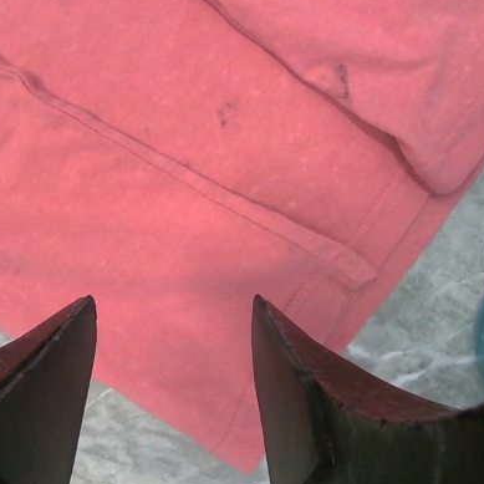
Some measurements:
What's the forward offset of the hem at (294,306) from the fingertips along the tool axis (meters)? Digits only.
0.052
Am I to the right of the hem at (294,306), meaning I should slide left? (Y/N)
N.
